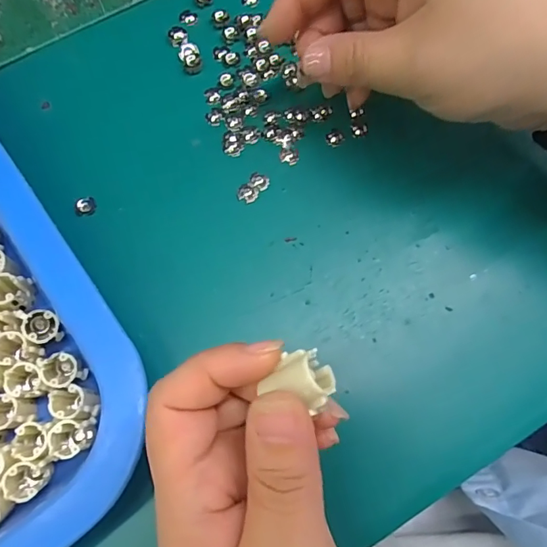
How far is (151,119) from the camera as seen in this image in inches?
10.10

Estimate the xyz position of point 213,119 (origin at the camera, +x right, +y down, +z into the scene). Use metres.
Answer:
(-0.033, -0.083, 0.254)

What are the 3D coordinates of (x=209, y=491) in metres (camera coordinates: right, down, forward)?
(-0.019, 0.065, 0.140)

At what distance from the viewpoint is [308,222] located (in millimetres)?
237

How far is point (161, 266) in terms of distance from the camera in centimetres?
22.7

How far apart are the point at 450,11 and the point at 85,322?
0.178 meters

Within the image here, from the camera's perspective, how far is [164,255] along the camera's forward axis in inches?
9.04

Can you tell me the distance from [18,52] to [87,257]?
0.136 meters

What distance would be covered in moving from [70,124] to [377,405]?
0.215 metres

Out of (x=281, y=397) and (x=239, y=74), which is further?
(x=239, y=74)

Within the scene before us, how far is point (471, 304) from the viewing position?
8.80 inches

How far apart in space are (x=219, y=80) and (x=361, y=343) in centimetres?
16.2

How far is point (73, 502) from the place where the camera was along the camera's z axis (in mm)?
167

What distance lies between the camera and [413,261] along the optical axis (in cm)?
23.0

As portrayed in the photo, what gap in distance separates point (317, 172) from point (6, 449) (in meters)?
0.187

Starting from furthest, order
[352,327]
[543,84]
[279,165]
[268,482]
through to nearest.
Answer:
[279,165]
[352,327]
[543,84]
[268,482]

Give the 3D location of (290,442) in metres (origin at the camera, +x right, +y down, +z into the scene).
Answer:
(0.005, 0.049, 0.137)

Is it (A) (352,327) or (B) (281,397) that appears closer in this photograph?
(B) (281,397)

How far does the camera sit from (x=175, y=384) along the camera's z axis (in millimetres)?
147

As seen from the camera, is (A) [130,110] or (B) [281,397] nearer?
(B) [281,397]

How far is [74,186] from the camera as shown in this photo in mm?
242

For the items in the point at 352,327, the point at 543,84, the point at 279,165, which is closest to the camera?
the point at 543,84

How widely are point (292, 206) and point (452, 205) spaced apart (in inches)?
3.16
